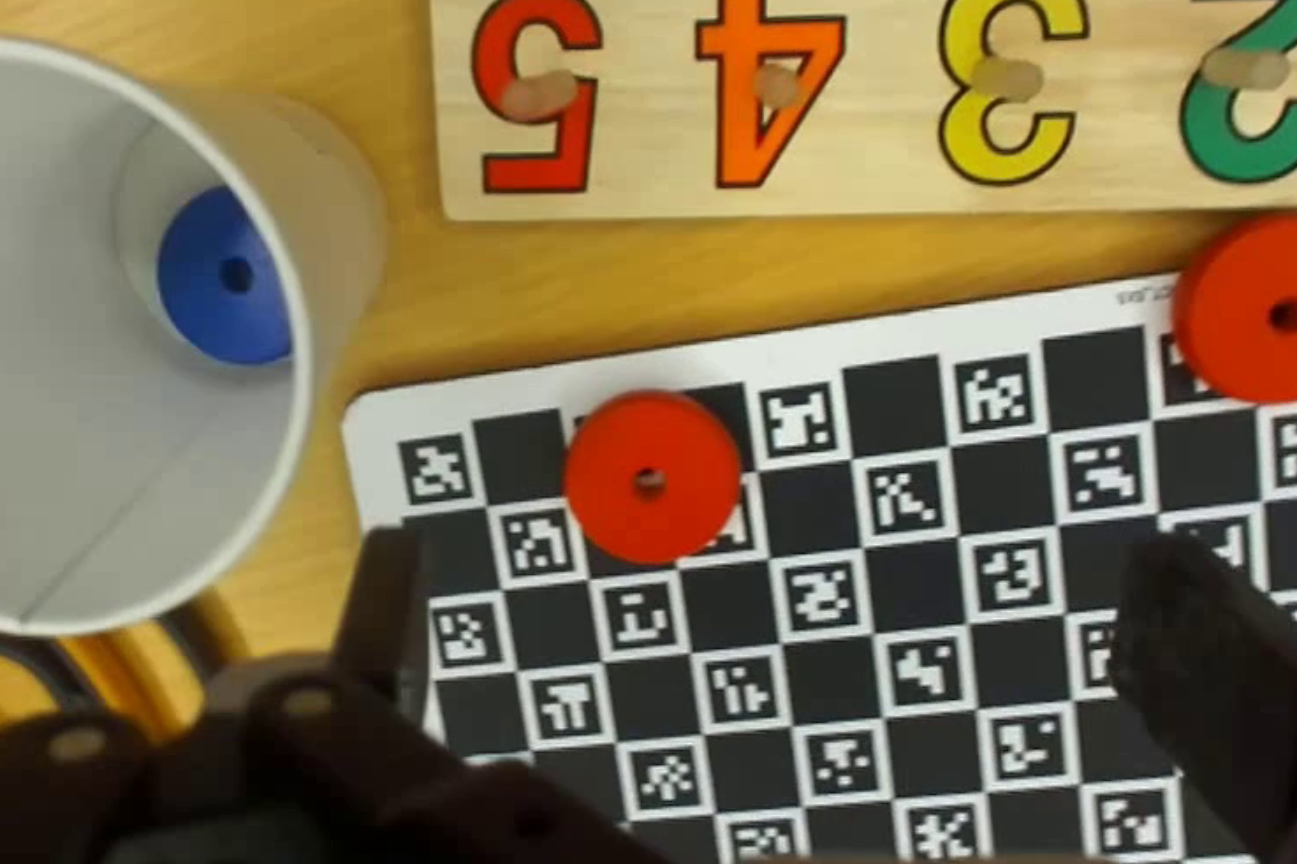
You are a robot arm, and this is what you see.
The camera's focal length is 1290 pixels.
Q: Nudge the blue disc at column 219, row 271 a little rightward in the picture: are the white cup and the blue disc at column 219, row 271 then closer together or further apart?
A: Further apart
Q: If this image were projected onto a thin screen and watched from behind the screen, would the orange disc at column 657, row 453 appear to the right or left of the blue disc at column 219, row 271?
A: Left
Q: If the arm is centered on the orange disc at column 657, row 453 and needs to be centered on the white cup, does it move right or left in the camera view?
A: Left
